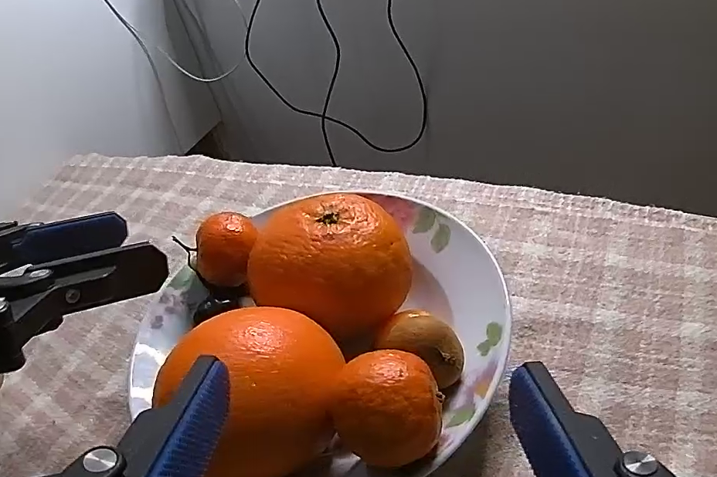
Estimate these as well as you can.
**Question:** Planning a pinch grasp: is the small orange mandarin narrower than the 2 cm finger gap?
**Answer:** No

